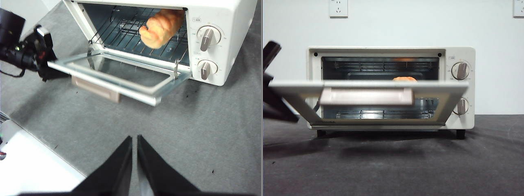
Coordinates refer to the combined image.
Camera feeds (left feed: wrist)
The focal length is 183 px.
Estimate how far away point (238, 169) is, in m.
0.313
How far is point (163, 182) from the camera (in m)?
0.070
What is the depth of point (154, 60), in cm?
43.7
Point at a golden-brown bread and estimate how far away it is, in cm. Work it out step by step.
Pixel: (161, 26)
Edge pixels: (153, 16), (173, 36)
Size in pixels = √((173 − 153)² + (36 − 16)²) = 28 px
True size ≈ 5.9 cm
Depth = focal length × true size ÷ size in pixels = 183 × 5.9 ÷ 28 = 38.6 cm
